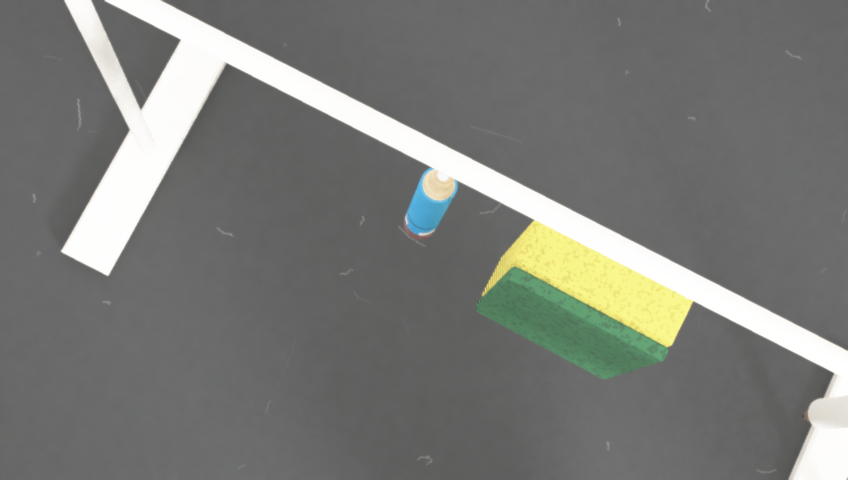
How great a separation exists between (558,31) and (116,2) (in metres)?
0.41

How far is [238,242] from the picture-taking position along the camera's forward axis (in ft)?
2.69

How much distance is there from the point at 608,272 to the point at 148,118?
38.3cm

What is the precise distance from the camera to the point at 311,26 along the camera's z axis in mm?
848

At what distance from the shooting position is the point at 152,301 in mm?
810

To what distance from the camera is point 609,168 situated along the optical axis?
2.789 ft

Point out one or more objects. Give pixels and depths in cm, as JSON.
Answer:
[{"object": "sponge", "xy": [582, 304], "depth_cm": 53.0}]

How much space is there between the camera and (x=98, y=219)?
803 millimetres

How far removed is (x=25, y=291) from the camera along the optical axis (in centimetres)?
80.4

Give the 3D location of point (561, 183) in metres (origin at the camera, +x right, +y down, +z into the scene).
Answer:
(0.087, -0.036, 0.845)

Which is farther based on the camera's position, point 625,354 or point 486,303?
point 486,303

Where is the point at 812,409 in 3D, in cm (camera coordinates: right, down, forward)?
(18.6, 8.1, 63.7)

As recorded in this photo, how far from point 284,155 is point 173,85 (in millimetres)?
80

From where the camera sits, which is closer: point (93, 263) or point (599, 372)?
point (599, 372)

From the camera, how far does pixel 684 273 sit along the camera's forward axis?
515 mm

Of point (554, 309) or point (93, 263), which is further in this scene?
point (93, 263)

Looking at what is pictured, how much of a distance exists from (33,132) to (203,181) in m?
0.11

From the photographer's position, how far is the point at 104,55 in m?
0.62
